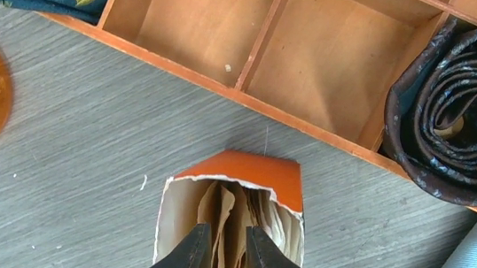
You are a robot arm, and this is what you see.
How far ahead along the tool axis is the tray @ x=263, y=37 from the TCP? Measure in inches.
=> 5 inches
The coffee filter @ x=277, y=227 is on the left or the right of the end effector?
=> right
Estimate depth: the coffee filter @ x=277, y=227. Measure in inches.
=> 6 inches
